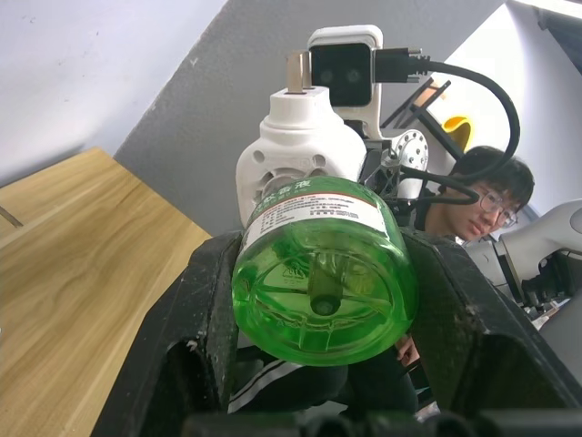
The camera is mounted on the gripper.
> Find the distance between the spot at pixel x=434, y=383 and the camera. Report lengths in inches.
2.9 in, roughly.
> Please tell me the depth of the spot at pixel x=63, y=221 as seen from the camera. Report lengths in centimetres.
It's roughly 39.0 cm from the lens.
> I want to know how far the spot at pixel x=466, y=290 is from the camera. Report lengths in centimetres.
It's 6.4 cm away.
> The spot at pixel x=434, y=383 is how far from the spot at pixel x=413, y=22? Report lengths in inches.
Approximately 26.1 in.
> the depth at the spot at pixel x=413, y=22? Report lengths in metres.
The camera is 0.601 m from the spot at pixel x=413, y=22.
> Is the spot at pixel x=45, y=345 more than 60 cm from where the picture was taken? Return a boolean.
False
